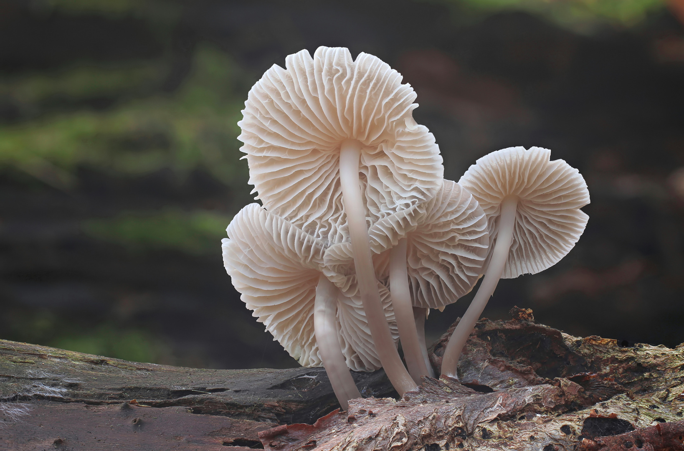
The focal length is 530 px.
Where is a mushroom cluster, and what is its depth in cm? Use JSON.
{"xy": [378, 219], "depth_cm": 9.1}
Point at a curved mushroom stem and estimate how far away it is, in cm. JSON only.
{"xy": [366, 267], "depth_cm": 8.7}
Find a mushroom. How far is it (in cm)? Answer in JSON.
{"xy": [342, 159], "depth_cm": 9.1}
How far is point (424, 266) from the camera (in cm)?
10.1
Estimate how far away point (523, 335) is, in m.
0.103
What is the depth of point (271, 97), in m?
0.085
